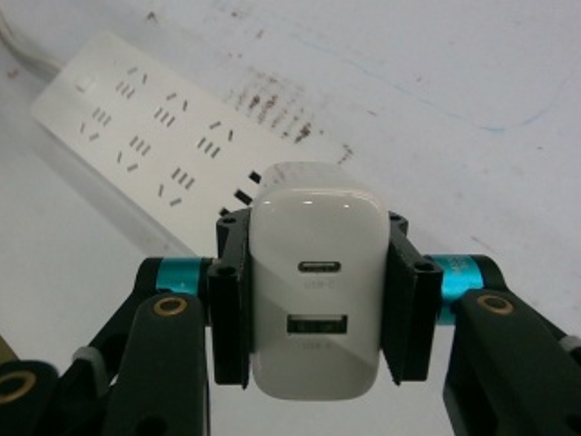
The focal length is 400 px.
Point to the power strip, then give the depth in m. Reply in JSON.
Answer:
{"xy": [155, 144], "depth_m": 0.252}

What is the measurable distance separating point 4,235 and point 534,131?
37.0 centimetres

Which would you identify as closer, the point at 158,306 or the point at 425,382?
the point at 158,306

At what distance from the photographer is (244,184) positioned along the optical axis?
0.764ft

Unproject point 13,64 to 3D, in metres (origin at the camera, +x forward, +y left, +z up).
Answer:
(0.336, 0.248, 0.138)

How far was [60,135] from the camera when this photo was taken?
0.267 meters

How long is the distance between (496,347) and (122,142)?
0.252 m

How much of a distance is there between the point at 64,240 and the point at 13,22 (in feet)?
0.779

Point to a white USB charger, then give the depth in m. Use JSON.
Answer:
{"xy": [318, 293], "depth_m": 0.090}

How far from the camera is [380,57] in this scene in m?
0.279

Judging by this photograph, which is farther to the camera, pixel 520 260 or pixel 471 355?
pixel 520 260

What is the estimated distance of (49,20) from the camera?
34.6 centimetres

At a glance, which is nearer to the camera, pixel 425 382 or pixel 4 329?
pixel 425 382

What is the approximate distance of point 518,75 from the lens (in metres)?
0.258

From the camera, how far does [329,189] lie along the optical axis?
85mm

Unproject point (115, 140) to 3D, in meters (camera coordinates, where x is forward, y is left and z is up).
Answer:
(0.258, 0.118, 0.052)

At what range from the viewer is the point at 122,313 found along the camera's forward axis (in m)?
0.075

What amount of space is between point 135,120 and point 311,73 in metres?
0.127

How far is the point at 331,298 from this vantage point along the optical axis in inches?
3.55
